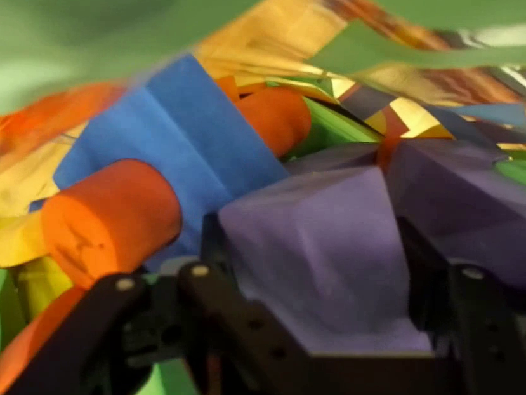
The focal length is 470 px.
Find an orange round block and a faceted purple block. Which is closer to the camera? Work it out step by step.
Orange round block: pixel (113, 216), depth ~ 16.0 cm
Faceted purple block: pixel (311, 227), depth ~ 13.0 cm
Depths: 13.0 < 16.0
Closer: faceted purple block
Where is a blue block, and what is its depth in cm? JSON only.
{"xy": [172, 126], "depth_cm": 17.0}
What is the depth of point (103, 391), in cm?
9.2
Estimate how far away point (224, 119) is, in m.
0.175
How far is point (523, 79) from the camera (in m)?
0.292
